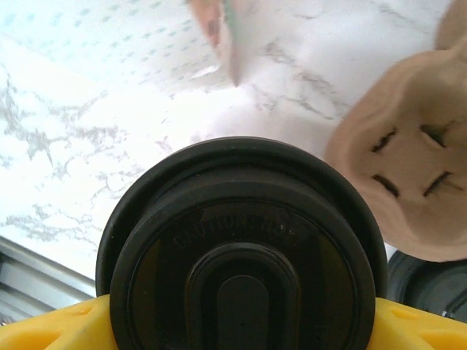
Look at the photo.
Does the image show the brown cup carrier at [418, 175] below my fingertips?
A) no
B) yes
A
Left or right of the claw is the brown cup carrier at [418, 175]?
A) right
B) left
A
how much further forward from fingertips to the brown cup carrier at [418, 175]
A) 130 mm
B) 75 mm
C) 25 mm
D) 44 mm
A
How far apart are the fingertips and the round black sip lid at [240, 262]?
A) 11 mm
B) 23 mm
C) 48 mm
B
